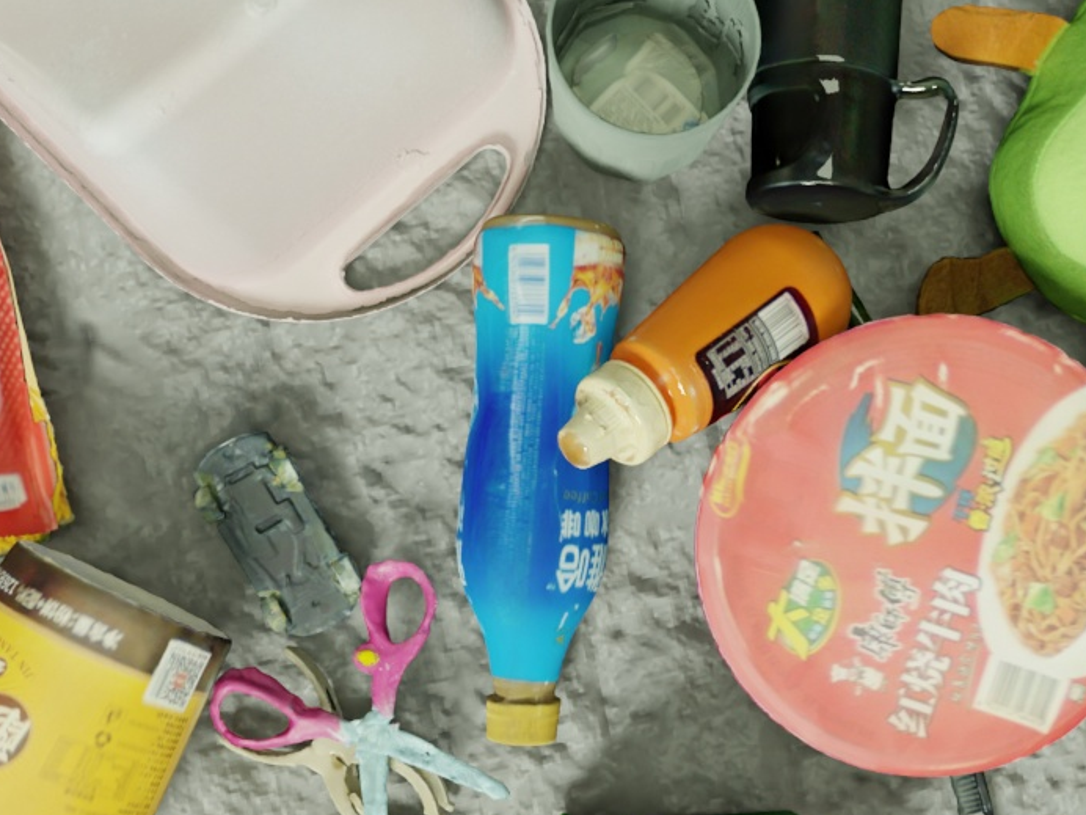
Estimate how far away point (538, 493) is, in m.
0.578
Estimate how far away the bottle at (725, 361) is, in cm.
59.5
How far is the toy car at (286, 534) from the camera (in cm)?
61.2
